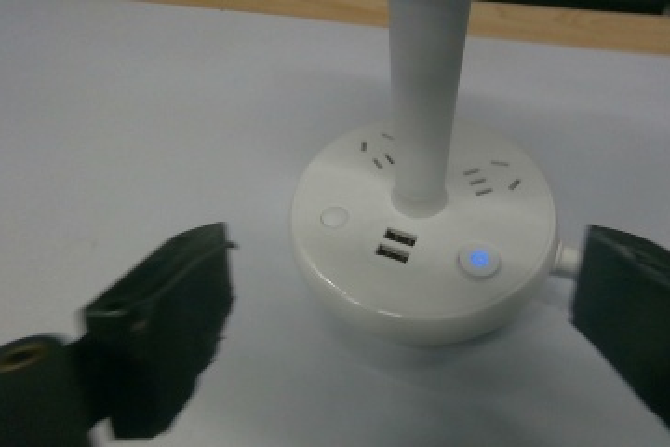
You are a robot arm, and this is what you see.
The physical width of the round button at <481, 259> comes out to 1.5 cm.
